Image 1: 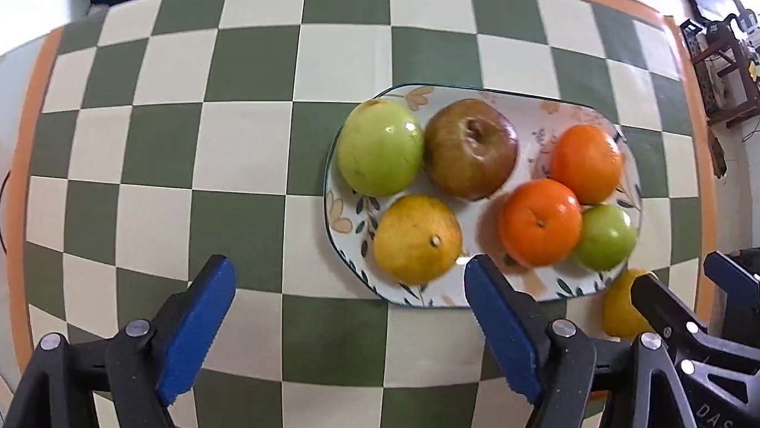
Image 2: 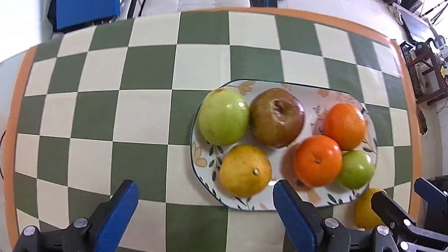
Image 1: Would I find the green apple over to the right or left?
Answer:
right
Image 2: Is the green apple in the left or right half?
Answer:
right
